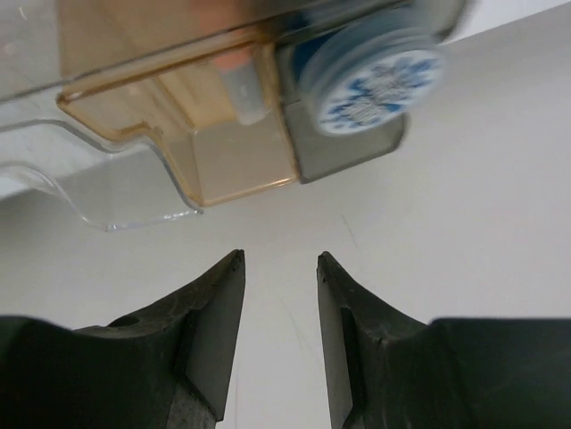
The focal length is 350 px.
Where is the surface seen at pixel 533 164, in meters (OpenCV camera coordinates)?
(0.202, -0.040, 0.292)

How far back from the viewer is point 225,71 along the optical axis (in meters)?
0.20

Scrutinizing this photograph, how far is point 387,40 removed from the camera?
0.13 m

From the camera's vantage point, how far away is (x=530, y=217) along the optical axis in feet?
0.93

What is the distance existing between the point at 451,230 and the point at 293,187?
0.464 feet

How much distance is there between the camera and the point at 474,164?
0.30 meters

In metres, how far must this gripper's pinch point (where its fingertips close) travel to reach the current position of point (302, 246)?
0.16

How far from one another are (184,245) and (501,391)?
12.73 inches

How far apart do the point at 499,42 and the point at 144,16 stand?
0.30 meters

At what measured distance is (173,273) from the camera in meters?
0.33

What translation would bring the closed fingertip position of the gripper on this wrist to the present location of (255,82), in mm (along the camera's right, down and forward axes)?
(-17, -98, 65)

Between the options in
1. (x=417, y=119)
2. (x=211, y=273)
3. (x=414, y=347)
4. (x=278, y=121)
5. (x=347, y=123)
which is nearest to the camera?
(x=414, y=347)

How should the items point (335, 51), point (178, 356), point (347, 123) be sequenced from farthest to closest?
point (347, 123) → point (335, 51) → point (178, 356)

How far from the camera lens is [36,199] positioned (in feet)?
1.16

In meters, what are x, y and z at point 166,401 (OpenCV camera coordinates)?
(-0.024, 0.036, 0.065)

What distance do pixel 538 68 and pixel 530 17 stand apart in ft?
0.14

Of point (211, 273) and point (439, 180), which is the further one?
point (439, 180)

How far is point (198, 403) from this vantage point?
0.08 m

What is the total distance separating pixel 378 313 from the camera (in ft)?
0.27

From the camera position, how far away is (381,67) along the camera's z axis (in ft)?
0.45

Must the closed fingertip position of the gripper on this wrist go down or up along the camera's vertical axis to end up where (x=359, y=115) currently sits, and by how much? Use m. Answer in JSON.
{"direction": "up", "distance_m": 0.066}

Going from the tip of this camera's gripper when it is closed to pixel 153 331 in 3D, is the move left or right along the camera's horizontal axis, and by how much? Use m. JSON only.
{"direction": "left", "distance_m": 0.020}

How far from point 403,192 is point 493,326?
283mm

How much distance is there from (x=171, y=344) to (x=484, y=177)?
0.30m

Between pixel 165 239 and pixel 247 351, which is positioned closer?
pixel 247 351

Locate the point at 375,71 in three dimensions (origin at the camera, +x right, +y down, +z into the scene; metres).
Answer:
(0.033, -0.056, 0.139)

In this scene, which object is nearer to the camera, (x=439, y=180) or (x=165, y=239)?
(x=439, y=180)
